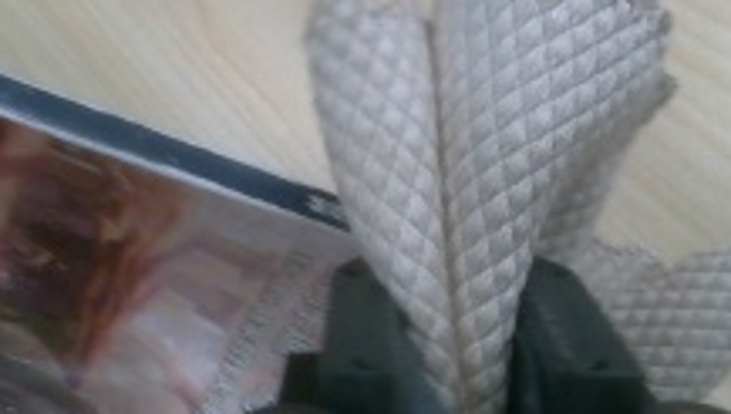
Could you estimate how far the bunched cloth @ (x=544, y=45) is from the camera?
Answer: In camera coordinates, the bunched cloth @ (x=544, y=45) has a depth of 9.3 centimeters.
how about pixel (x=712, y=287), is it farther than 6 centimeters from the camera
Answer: Yes
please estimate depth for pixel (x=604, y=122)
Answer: The depth of pixel (x=604, y=122) is 9.5 centimeters.
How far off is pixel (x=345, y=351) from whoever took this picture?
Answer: In this image, the depth of pixel (x=345, y=351) is roughly 7.5 centimeters.
